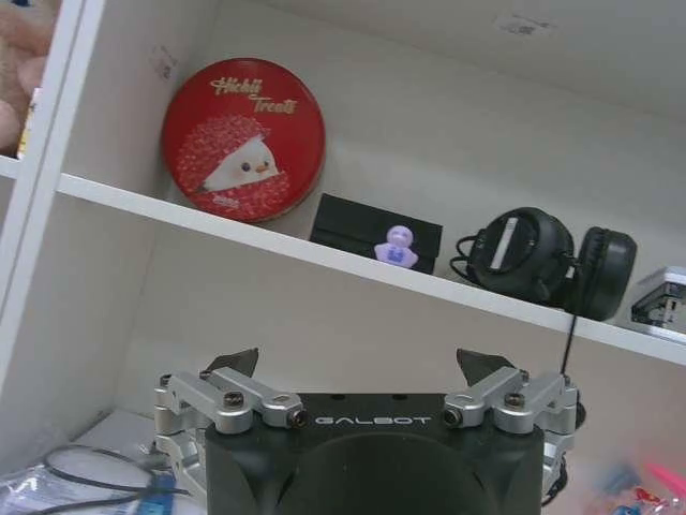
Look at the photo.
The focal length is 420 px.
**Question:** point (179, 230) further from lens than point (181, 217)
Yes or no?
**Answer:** yes

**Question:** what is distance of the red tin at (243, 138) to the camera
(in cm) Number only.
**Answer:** 55.2

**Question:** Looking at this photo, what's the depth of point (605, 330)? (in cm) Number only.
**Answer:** 39.0

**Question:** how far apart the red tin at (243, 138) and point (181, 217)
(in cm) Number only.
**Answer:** 19.9

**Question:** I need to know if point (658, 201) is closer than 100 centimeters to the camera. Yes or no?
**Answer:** yes

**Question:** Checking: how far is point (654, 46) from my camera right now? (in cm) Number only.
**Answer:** 48.4

